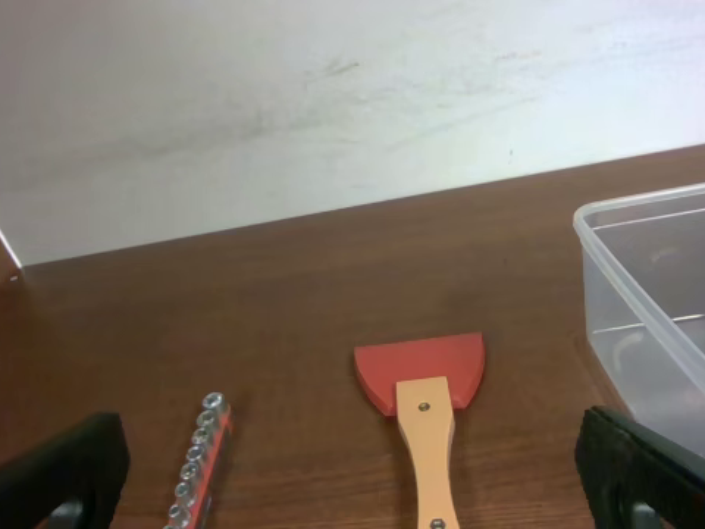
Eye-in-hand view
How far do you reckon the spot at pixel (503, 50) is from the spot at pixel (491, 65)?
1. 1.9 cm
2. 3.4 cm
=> 1
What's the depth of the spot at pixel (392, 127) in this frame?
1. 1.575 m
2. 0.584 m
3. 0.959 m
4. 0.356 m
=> 2
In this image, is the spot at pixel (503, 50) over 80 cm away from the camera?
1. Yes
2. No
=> 2
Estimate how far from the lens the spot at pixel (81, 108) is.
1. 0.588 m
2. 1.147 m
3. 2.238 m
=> 1
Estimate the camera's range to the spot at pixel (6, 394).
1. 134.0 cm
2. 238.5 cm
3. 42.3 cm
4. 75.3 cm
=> 3
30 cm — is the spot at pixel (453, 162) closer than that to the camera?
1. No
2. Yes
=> 1
